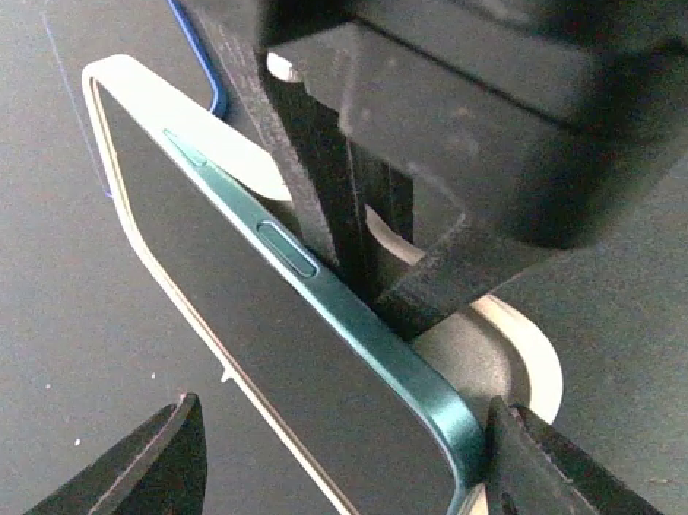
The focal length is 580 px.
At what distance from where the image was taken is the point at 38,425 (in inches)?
9.76

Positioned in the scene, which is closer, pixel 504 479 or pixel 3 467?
pixel 504 479

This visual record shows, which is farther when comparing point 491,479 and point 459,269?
point 491,479

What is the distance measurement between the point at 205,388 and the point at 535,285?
0.122 meters

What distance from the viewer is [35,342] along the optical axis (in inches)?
10.24

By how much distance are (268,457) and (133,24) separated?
0.206 m

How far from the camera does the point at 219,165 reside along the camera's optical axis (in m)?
0.126

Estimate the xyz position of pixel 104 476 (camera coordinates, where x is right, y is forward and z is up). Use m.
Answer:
(-0.029, 0.070, -0.027)

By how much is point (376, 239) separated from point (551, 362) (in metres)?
0.036

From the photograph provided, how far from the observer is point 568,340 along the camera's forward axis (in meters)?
0.155

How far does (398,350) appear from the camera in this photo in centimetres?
9.6

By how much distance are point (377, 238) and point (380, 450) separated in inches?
1.62

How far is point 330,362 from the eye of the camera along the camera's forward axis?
0.109 m

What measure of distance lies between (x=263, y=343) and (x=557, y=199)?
112mm

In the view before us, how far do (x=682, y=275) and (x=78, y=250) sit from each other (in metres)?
0.237

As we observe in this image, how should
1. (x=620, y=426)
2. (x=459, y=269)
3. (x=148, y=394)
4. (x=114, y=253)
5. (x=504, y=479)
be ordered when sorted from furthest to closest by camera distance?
(x=114, y=253)
(x=148, y=394)
(x=620, y=426)
(x=504, y=479)
(x=459, y=269)

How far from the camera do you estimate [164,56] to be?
0.819 ft

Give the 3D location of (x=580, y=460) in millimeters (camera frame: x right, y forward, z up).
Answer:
(31, 74, -26)

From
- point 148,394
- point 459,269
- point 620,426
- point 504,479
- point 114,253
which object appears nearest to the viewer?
point 459,269

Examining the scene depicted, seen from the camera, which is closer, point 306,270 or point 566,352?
point 306,270

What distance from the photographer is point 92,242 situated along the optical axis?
10.08 inches

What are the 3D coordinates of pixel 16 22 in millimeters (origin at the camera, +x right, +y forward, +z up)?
(-195, 332, 140)

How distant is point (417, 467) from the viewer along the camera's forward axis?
0.335 feet
